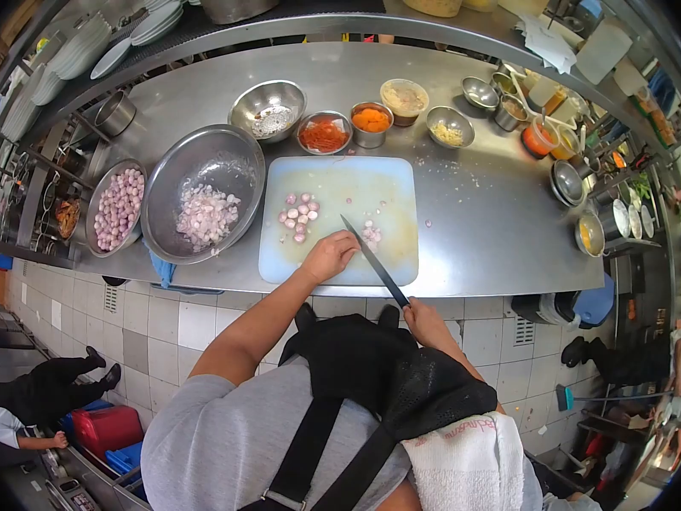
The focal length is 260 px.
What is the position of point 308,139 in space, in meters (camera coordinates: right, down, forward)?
(-0.090, -0.324, 0.681)

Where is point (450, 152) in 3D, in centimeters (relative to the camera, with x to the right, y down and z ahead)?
(34.0, -31.5, 71.3)

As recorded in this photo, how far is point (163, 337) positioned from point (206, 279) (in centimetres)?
121.6

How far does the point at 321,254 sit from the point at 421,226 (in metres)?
0.290

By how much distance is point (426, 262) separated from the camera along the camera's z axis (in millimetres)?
645

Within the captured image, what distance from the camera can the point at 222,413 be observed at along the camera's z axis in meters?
0.189

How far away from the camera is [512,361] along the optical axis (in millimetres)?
1375

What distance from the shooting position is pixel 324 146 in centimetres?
68.4

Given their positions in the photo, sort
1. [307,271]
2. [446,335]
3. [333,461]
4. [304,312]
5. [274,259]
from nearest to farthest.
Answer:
[333,461] → [446,335] → [307,271] → [274,259] → [304,312]

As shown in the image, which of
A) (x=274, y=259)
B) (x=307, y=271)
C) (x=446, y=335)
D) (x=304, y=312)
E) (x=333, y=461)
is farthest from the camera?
(x=304, y=312)

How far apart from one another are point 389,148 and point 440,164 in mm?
161

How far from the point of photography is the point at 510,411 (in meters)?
1.327

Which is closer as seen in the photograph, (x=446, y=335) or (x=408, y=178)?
(x=446, y=335)

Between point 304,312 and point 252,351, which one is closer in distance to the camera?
point 252,351

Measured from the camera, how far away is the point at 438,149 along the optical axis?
0.718m

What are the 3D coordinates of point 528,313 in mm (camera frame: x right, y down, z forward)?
(1289, 403, 1430)

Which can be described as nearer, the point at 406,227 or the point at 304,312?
the point at 406,227

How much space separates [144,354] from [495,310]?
238.8 centimetres

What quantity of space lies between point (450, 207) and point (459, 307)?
0.973 m

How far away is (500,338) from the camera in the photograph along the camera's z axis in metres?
1.405

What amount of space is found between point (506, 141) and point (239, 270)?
3.183 ft

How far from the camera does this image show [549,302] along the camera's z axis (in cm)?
101.1

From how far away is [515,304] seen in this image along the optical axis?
1.431 meters
